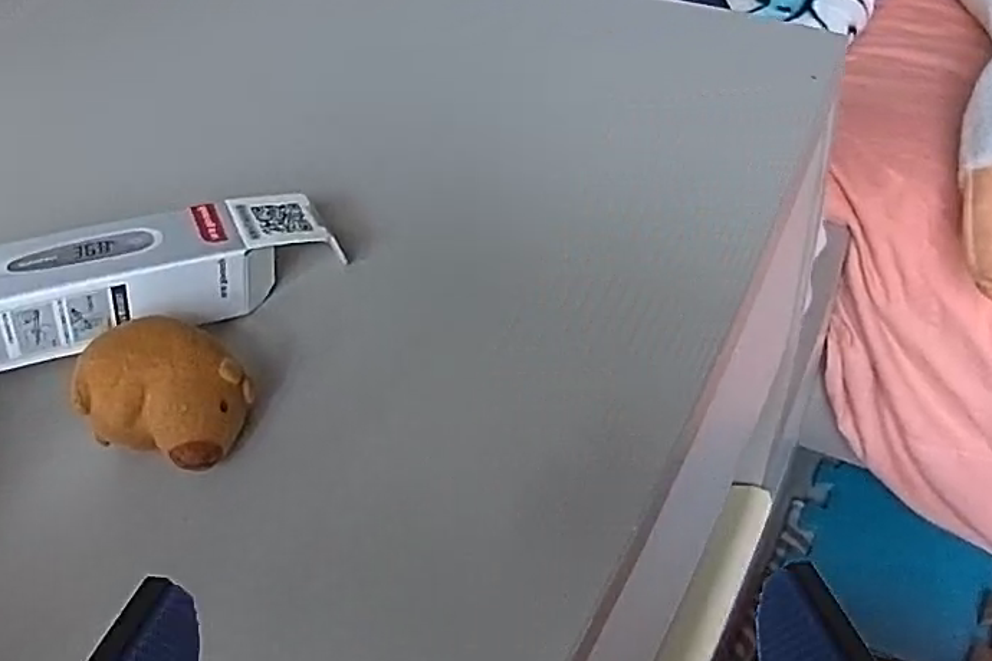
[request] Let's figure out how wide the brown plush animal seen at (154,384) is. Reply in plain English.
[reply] Around 3.3 centimeters, I'd say.
